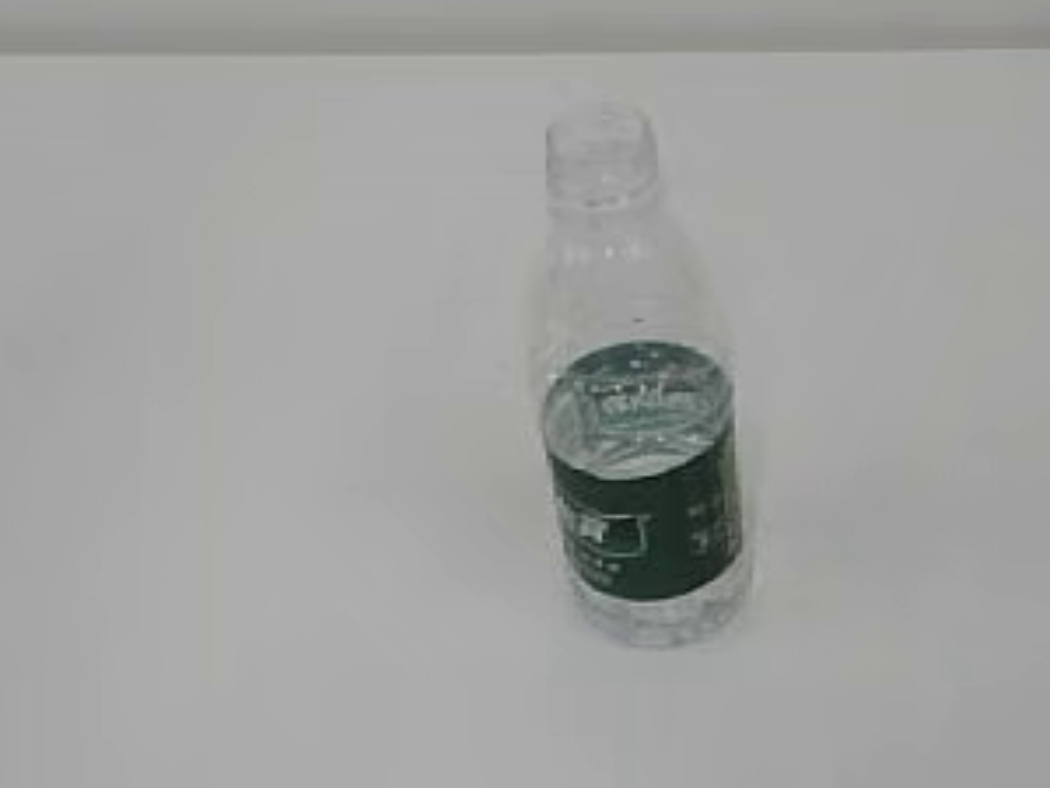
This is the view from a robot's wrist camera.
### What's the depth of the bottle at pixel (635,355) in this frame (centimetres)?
The camera is 47.7 cm from the bottle at pixel (635,355).

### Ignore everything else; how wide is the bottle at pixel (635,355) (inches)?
The bottle at pixel (635,355): about 2.3 in.

